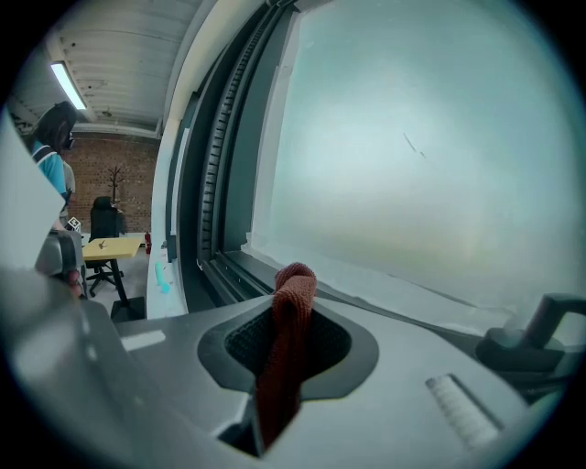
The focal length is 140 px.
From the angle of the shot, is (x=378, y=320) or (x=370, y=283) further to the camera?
(x=370, y=283)

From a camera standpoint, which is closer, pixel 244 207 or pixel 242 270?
pixel 242 270

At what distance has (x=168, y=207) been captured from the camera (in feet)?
4.496

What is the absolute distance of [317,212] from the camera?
0.160 meters

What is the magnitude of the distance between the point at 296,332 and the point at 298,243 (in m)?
0.112

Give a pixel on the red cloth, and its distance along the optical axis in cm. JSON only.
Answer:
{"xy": [288, 320], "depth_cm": 7.8}

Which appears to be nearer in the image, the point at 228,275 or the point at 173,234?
the point at 228,275

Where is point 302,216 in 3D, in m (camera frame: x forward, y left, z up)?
(0.174, -0.011, 0.018)

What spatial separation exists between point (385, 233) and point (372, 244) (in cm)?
1.6

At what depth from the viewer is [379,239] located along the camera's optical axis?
11.6 centimetres

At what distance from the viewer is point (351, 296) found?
133mm

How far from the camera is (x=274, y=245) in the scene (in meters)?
0.209

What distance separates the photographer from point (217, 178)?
0.623 feet

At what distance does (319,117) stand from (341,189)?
106 mm

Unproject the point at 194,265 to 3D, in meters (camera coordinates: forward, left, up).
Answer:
(0.219, 0.181, -0.063)

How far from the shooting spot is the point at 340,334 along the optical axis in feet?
0.202

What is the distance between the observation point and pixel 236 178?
8.10 inches

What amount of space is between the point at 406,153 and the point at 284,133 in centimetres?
17.3
